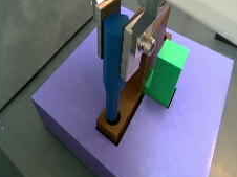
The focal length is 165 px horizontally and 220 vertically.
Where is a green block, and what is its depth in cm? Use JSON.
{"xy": [168, 71], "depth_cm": 19.4}
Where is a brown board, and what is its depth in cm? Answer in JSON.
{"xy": [131, 105], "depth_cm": 21.4}
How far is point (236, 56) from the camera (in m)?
0.351
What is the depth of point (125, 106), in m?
0.214
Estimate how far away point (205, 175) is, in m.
0.180
